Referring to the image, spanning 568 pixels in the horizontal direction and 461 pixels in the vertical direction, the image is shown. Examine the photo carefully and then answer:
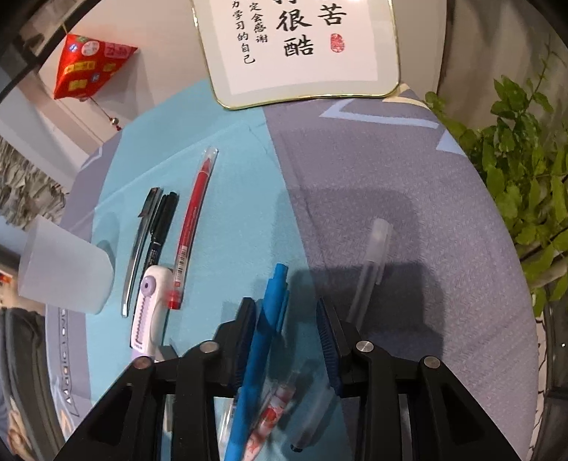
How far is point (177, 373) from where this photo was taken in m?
0.065

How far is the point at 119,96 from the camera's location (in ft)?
1.354

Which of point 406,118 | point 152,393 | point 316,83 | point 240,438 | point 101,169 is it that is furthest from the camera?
point 101,169

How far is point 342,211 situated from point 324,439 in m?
0.144

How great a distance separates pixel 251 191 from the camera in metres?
0.170

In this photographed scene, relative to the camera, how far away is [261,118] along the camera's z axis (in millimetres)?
205

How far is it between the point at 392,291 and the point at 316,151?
117 millimetres

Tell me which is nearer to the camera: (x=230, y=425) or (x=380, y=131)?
(x=230, y=425)

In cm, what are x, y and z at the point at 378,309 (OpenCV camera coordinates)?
(5.3, 4.4, 11.5)

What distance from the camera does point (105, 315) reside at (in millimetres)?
162

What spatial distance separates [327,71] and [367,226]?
153mm

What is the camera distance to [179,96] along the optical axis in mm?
295

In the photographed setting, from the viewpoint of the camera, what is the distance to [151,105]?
1.563 ft

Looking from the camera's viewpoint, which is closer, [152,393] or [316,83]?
[152,393]

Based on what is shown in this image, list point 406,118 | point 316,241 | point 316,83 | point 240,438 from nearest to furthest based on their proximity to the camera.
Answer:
point 240,438
point 316,241
point 406,118
point 316,83

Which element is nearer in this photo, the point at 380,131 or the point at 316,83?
the point at 380,131

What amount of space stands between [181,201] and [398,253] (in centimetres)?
17.6

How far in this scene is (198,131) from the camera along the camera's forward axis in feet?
0.743

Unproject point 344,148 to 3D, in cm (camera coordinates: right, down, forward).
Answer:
(4.7, -6.4, 16.5)

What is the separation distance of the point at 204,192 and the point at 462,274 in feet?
0.657

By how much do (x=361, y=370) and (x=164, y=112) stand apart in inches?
15.01

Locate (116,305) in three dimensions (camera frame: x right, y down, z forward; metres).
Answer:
(-0.158, 0.067, 0.163)

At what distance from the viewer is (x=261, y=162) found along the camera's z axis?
180mm
